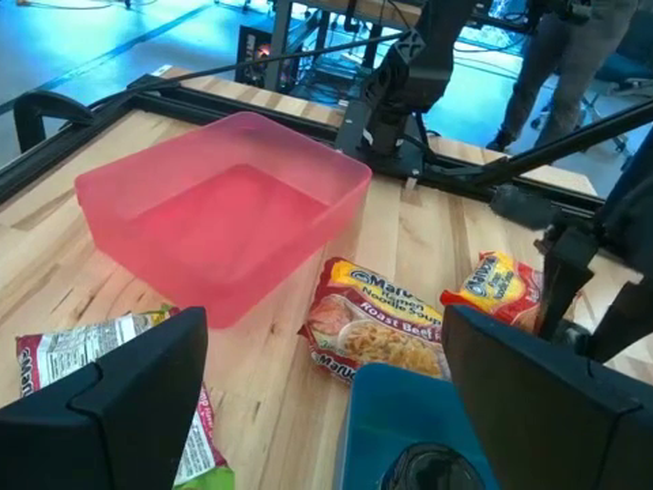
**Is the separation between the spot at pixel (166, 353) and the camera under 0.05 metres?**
no

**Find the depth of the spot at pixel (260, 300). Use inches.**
15.7 inches

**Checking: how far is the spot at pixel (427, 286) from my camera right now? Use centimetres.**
46.9 centimetres

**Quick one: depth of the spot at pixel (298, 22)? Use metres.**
2.309 metres

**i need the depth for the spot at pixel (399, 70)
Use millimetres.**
538 millimetres

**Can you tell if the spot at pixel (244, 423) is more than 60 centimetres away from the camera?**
no

